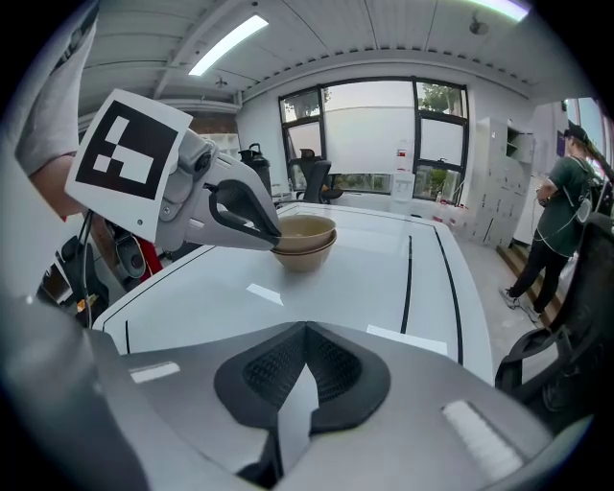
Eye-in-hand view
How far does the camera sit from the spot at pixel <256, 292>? 8.2 inches
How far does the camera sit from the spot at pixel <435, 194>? 81.1 inches
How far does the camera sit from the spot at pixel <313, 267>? 8.8 inches
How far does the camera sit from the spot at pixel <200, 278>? 9.6 inches
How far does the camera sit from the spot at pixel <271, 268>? 10.0 inches
